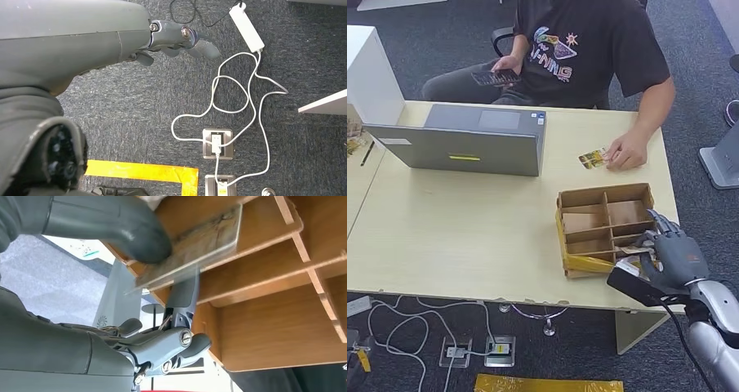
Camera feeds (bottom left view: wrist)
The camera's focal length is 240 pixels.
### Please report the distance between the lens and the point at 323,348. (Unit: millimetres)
Approximately 207 millimetres

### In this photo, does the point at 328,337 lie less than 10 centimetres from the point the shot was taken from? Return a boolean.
False

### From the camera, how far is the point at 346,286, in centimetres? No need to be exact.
Approximately 22 centimetres

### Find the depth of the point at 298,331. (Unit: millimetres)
Approximately 222 millimetres

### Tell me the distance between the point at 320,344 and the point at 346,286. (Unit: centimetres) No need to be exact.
Approximately 6 centimetres

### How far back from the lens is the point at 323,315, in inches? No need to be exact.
Approximately 9 inches

